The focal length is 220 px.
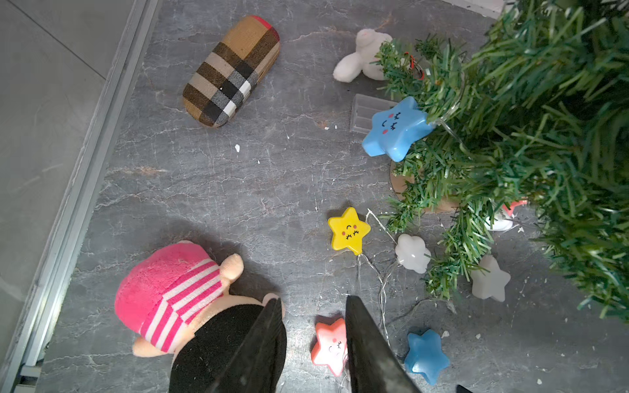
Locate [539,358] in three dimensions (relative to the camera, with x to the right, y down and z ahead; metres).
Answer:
(0.334, 0.237, 0.325)

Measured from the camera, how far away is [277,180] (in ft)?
1.00

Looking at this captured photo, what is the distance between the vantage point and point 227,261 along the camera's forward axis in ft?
0.84

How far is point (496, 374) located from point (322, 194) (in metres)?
0.35

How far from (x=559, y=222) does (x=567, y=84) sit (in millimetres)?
68

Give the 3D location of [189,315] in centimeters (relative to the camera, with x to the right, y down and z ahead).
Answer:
(-11.6, 11.2, 20.5)

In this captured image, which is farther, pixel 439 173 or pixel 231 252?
pixel 231 252

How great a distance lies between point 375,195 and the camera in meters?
0.32

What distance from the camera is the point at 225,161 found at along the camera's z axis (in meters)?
0.30

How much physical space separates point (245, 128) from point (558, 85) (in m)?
0.30

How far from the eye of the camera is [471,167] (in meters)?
0.15

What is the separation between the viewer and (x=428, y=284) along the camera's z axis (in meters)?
0.21

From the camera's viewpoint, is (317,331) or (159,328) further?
(317,331)

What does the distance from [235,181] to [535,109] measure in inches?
11.53

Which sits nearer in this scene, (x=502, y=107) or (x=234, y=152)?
(x=502, y=107)

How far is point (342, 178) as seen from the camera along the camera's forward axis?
320 millimetres

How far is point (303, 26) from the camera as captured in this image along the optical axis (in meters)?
0.34

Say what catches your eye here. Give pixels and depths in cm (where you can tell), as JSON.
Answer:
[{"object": "white plush rabbit", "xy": [360, 56], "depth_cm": 32.0}, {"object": "light-blue star", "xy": [394, 128], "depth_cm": 18.2}, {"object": "clear battery box", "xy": [366, 113]}, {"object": "plaid glasses case", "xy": [231, 71]}]
